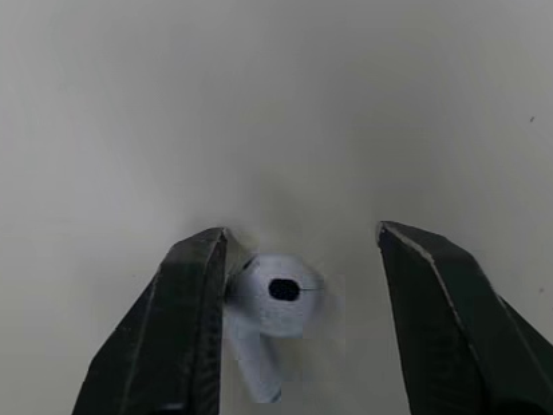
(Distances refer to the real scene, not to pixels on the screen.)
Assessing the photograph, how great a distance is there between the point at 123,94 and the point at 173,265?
0.127ft

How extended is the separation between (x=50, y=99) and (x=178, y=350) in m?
0.058

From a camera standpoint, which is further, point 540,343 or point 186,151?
point 186,151

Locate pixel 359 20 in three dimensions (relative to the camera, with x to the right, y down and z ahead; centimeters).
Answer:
(1.6, -3.5, 9.9)

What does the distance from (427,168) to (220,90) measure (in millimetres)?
43

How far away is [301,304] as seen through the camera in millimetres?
102

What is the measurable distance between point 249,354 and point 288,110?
0.048m

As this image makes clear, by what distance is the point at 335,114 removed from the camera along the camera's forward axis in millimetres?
101

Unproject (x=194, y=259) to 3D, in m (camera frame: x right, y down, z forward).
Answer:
(-0.013, 0.008, 0.080)

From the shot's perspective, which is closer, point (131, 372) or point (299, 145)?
point (131, 372)

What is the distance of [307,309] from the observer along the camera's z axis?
10.2cm

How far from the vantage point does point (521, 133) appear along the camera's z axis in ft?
0.344

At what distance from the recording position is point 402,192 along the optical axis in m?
0.104

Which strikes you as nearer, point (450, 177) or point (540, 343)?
point (540, 343)

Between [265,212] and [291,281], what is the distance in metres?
0.014

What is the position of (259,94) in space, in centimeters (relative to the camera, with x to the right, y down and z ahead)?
(-0.3, -2.2, 9.9)

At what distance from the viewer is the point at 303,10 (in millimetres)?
98

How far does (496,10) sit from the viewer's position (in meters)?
0.101

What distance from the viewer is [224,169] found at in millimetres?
101

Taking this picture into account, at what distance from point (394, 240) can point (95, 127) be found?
58 millimetres

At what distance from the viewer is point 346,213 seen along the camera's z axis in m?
0.103
